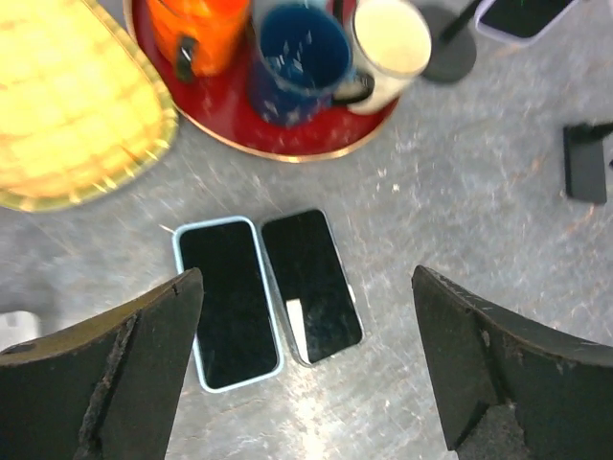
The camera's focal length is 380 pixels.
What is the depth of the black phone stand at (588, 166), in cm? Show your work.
Physical span ≈ 10.9 cm
Edge pixels: (588, 125), (588, 201)
Span in pixels = 201 - 125 = 76 px
Distance from the camera = focal length * physical span / span in pixels = 380 * 10.9 / 76 = 54.5 cm
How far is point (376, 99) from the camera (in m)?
0.39
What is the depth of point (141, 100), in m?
0.33
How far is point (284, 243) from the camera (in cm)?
36.8
